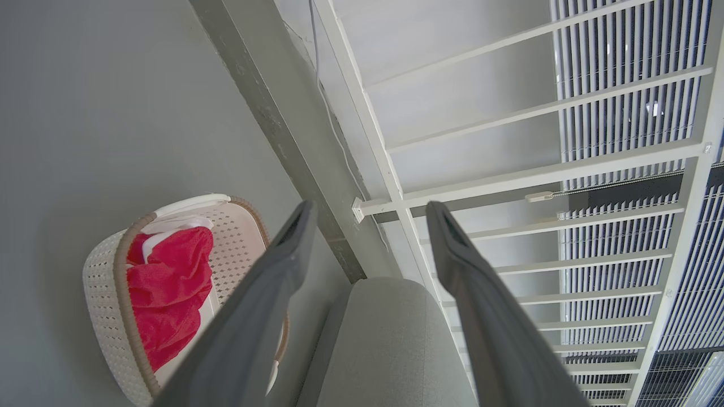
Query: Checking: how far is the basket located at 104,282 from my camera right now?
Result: Approx. 282 mm.
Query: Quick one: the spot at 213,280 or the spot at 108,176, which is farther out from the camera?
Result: The spot at 213,280.
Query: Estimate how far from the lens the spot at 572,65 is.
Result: Approx. 645 mm.
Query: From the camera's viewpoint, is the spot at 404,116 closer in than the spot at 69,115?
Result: No.
